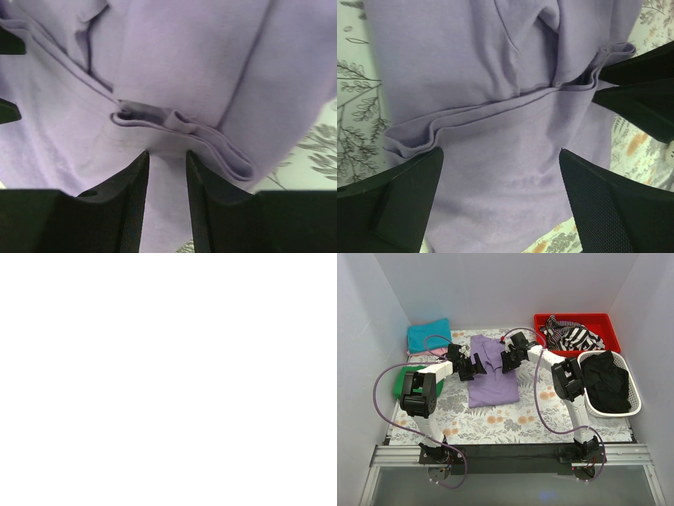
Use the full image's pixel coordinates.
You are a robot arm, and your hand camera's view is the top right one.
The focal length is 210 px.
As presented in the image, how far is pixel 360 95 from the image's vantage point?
116mm

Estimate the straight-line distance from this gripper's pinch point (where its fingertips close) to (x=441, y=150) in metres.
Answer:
0.042

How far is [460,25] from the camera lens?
0.126 meters

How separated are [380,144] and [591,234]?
0.431ft

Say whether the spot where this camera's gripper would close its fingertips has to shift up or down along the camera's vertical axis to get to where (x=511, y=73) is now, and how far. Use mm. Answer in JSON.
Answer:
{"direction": "up", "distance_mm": 57}

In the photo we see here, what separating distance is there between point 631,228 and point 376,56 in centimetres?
14.1

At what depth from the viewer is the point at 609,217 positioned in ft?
0.259

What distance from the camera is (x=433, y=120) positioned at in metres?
0.135

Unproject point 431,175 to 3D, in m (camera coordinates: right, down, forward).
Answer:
(-0.043, 0.029, 0.128)

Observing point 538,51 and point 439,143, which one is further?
point 538,51

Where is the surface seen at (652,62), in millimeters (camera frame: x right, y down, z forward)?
(136, -59, 183)

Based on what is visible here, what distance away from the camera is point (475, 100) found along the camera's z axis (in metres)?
0.150

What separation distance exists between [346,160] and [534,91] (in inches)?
5.68

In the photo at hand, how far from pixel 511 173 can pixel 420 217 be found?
9.9cm

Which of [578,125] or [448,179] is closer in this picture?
[448,179]

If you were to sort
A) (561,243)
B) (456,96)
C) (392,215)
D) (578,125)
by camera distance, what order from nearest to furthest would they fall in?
1. (392,215)
2. (456,96)
3. (578,125)
4. (561,243)

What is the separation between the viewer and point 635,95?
176 mm

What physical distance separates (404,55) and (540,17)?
96 millimetres

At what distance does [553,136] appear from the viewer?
0.208m

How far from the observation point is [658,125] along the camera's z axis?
0.186m

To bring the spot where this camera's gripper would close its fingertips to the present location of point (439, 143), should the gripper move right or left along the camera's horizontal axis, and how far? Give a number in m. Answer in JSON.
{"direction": "left", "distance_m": 0.042}

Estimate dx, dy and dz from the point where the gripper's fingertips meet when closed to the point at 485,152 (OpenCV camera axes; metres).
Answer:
(-0.012, 0.002, 0.021)

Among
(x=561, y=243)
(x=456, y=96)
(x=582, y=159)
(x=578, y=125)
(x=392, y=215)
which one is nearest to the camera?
(x=392, y=215)

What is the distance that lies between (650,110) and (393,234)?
210 millimetres

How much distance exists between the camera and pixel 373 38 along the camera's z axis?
4.31 inches

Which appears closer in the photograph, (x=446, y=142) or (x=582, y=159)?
(x=582, y=159)

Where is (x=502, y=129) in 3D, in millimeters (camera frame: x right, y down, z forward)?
(1, 1, 170)
